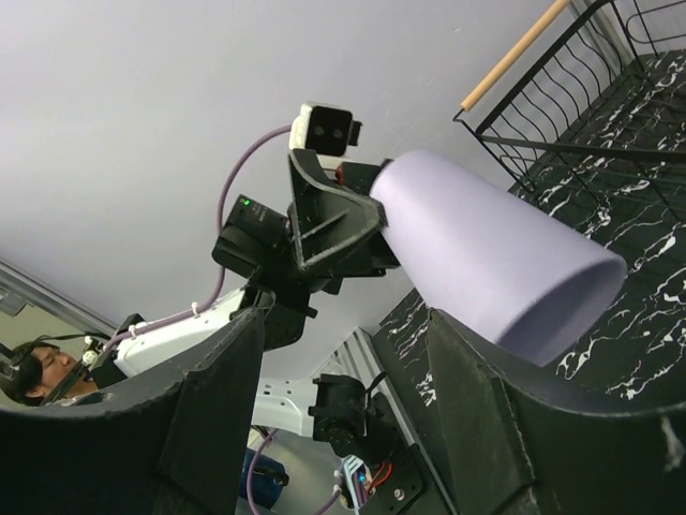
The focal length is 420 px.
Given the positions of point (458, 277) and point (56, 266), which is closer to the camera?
point (458, 277)

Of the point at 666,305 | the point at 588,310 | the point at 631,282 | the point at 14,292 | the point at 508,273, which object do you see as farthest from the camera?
the point at 14,292

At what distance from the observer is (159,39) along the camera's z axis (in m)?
0.65

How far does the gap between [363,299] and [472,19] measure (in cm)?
55.2

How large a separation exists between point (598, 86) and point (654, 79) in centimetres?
9.7

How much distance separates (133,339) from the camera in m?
0.50

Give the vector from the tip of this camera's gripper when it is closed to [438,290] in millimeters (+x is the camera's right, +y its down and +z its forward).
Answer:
(47, -5, 59)

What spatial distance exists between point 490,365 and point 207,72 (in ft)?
2.37

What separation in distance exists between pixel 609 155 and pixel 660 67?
424mm

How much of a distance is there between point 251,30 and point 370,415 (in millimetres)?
619

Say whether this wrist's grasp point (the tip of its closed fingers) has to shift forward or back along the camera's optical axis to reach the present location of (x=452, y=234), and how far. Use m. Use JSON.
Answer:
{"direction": "forward", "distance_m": 0.057}

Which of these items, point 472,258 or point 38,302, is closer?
point 472,258

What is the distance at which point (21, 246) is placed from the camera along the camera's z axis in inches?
28.32

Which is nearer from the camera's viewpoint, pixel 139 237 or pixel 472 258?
pixel 472 258

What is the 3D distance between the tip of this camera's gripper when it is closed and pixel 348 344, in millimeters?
751

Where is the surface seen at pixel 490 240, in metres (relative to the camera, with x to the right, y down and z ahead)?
(0.066, -0.010, 0.192)

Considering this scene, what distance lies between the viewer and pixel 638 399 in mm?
414

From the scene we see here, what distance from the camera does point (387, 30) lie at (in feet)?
2.31

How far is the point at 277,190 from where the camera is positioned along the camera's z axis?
76.0 centimetres

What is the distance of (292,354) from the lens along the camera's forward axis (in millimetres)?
896

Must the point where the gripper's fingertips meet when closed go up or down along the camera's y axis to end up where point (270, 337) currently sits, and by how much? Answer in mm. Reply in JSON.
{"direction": "down", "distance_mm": 58}

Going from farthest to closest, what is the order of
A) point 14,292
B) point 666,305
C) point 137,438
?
point 14,292 → point 666,305 → point 137,438

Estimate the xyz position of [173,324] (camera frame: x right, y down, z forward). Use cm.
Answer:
(-20.5, 7.3, 49.2)

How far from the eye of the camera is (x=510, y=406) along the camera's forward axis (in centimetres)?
7.1

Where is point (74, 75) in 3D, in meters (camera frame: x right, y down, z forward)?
(-0.424, -0.290, 0.646)

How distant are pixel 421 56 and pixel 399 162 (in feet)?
1.85

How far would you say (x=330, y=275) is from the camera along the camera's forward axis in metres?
0.32
